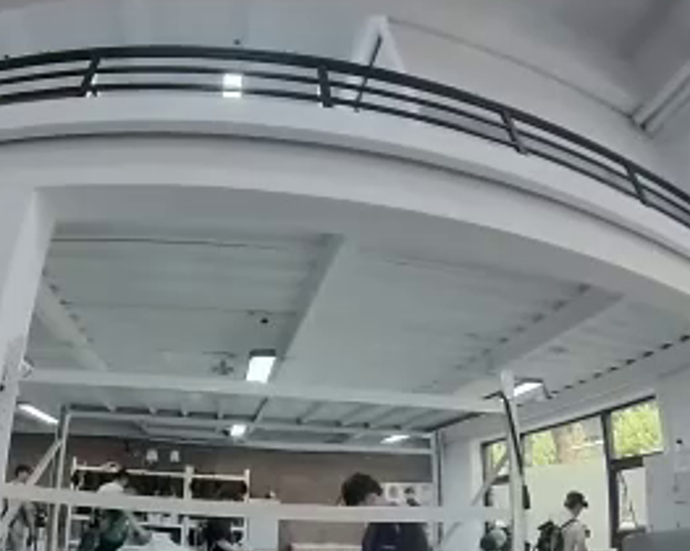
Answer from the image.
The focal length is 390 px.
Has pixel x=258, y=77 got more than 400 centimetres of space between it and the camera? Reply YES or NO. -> NO.
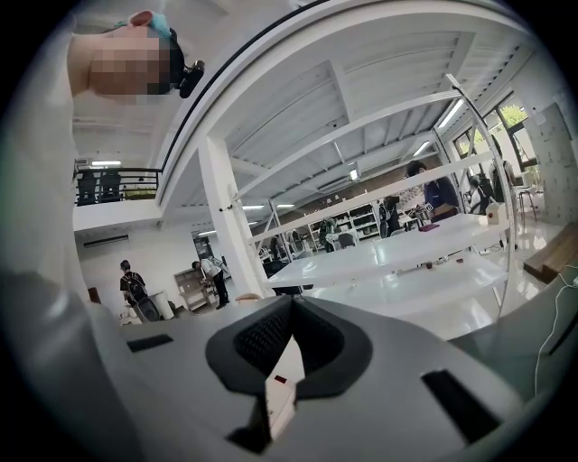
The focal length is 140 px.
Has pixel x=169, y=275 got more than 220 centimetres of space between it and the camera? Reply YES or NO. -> YES.
